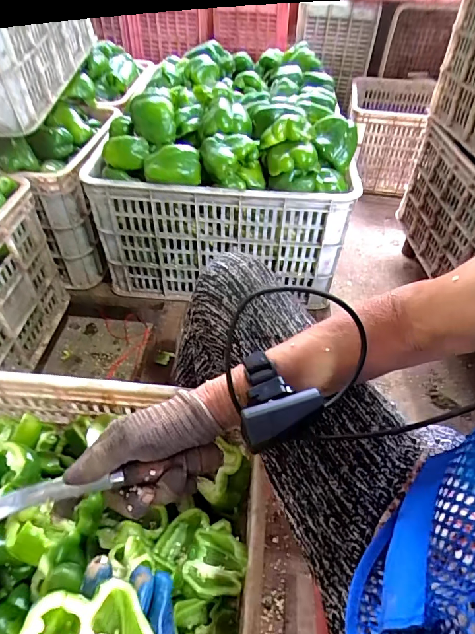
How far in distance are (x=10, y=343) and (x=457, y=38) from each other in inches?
43.15

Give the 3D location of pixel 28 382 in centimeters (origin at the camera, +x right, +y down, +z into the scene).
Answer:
(-29.2, 9.2, 55.8)

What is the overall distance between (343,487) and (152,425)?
178 millimetres

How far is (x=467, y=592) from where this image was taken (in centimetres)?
19.4

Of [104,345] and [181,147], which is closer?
[181,147]

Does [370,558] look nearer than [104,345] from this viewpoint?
Yes

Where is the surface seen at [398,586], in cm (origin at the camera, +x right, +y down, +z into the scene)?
(10.7, 17.9, 26.5)

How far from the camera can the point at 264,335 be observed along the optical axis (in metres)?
0.42

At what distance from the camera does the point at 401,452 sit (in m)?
0.38

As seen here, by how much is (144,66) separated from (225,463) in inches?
42.73

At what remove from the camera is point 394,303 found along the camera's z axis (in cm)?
35.7

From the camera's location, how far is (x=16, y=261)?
2.267 feet

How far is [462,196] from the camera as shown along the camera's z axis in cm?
85.8

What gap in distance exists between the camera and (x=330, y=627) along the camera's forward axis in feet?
1.03

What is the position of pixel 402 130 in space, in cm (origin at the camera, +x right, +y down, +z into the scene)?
(56.2, -63.4, 136.2)

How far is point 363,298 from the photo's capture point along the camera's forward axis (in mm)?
1134

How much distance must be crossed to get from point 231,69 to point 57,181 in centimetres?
54.6

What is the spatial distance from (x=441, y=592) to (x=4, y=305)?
701 mm

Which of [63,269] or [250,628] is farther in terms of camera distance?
[63,269]

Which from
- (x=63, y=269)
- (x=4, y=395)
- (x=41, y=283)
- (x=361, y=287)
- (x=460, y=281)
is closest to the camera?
(x=460, y=281)

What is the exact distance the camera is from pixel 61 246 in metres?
0.82

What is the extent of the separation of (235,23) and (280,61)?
51.2 centimetres

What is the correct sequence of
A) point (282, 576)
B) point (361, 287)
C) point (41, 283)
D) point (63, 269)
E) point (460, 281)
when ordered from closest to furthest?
point (460, 281), point (282, 576), point (41, 283), point (63, 269), point (361, 287)
